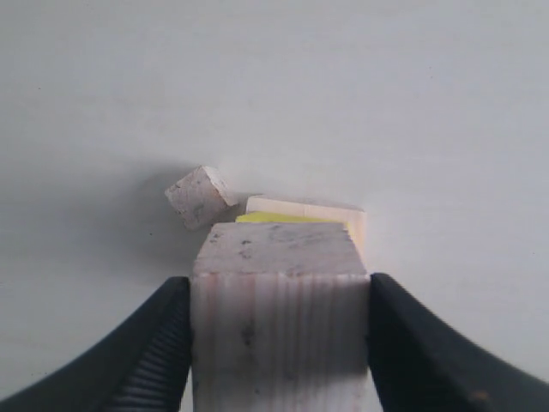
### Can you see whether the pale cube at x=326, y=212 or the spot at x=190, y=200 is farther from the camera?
The spot at x=190, y=200.

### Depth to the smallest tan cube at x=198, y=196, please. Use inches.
13.1 in.

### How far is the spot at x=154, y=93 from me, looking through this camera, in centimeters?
38.5 cm.

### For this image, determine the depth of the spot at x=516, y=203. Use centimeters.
32.6 cm.

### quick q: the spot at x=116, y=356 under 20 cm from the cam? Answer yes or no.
Yes.

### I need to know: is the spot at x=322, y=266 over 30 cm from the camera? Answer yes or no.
No.

